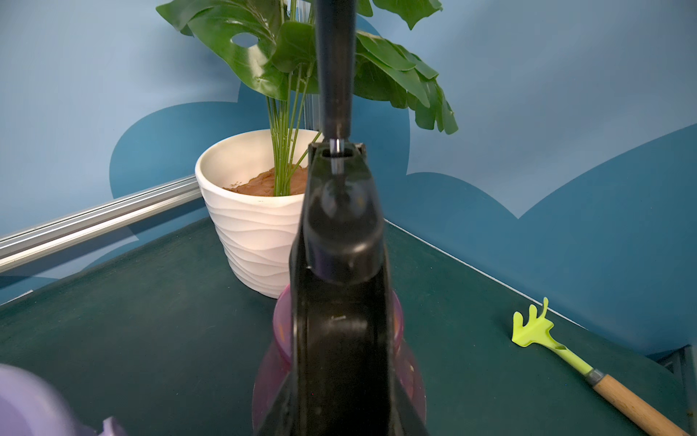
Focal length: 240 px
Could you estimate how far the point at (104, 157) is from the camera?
33.6 cm

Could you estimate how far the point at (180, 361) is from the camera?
27.9 cm

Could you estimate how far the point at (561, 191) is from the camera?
29.5 cm

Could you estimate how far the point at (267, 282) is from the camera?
30.5 cm

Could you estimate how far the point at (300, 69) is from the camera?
23.4 cm

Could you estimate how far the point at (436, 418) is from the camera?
25.2 cm

